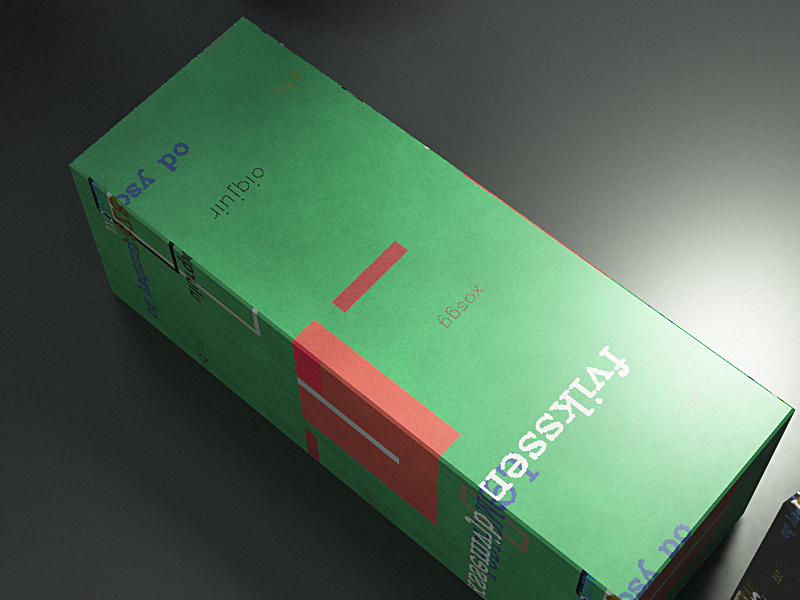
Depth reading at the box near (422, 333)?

15.9 inches

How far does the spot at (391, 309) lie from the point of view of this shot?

16.0 inches

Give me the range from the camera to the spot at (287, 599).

17.5 inches

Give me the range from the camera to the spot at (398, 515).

17.5 inches

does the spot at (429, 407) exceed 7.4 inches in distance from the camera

yes

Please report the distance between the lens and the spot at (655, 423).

15.4 inches

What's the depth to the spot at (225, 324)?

17.0 inches

